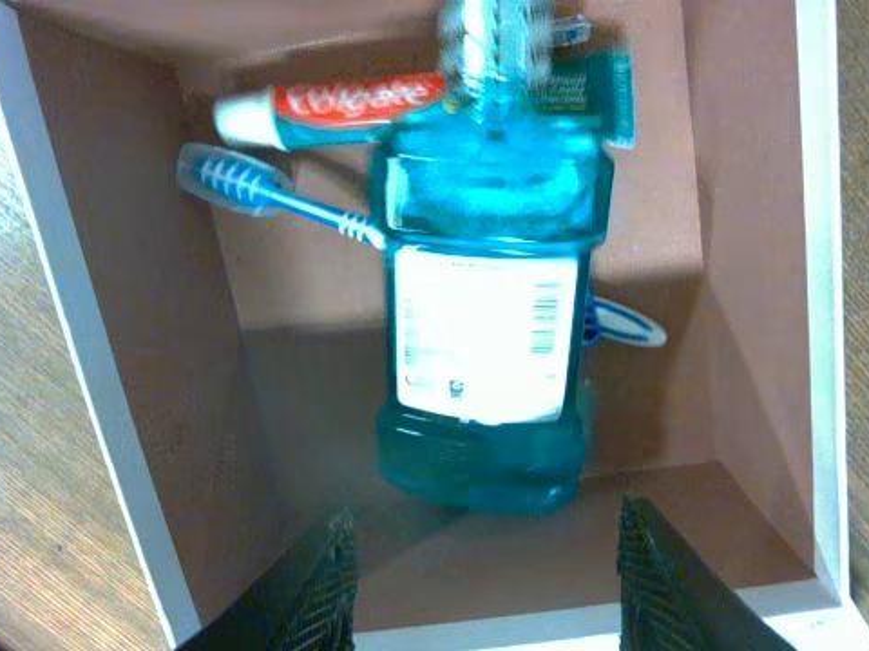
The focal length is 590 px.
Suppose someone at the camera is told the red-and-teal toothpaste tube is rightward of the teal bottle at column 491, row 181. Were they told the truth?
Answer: No
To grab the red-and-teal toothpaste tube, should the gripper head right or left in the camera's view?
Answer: Left
